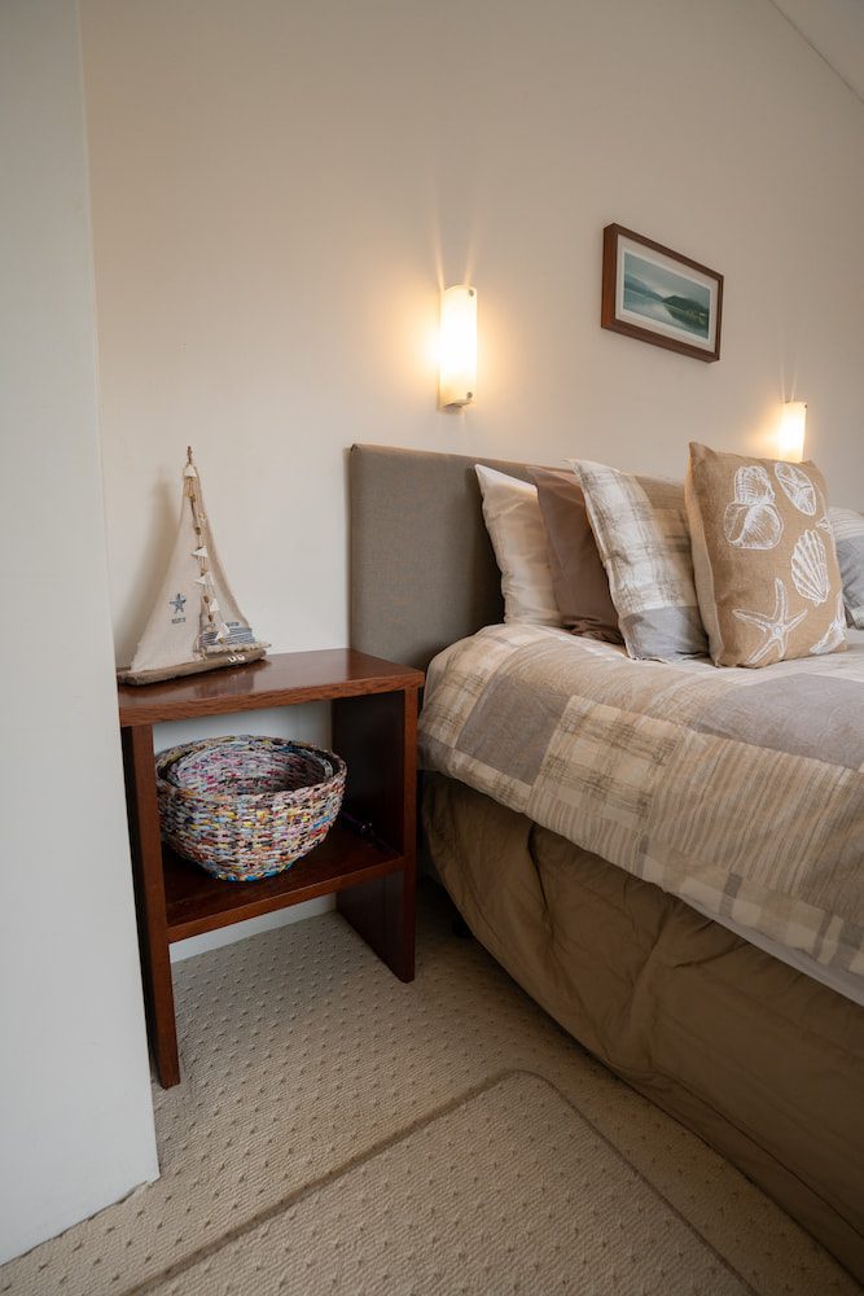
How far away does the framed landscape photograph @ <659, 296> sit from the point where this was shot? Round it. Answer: ~213 centimetres
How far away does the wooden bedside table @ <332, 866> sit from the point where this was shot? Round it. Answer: ~135 centimetres
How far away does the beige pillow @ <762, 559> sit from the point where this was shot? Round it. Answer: ~136 centimetres
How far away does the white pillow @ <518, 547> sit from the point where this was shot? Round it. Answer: ~166 centimetres
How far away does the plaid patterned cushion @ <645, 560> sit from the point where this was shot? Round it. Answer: ~145 centimetres
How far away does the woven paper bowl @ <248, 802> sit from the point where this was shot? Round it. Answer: ~120 centimetres
